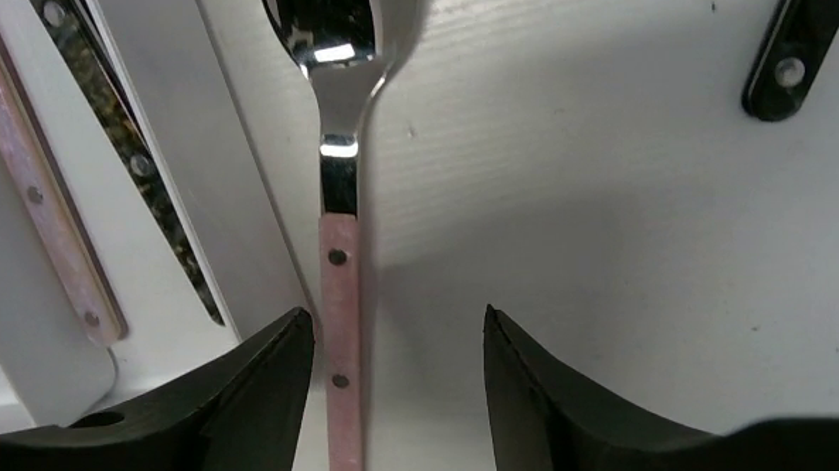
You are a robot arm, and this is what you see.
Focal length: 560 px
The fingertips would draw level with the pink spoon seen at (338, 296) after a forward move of 2 cm.
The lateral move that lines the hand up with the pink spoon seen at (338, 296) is 2 cm left.
